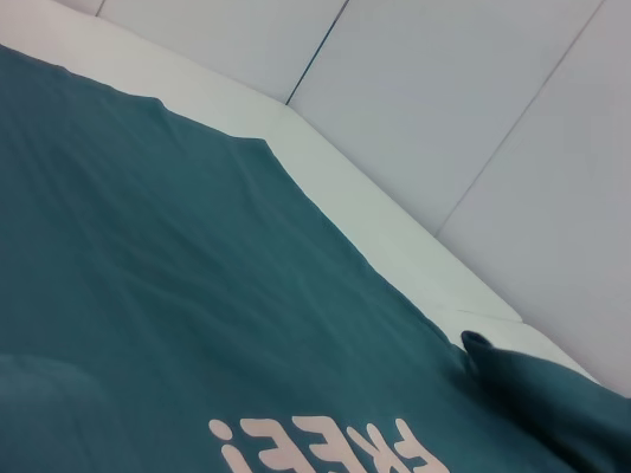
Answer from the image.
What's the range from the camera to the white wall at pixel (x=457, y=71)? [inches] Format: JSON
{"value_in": 40.0}
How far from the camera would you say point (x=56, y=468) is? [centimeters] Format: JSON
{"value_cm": 25.0}
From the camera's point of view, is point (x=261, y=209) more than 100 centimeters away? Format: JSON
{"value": false}
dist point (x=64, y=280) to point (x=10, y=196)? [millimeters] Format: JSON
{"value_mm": 79}
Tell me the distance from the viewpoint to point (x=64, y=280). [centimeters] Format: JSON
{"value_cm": 37.4}
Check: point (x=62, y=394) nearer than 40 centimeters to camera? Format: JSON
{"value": true}
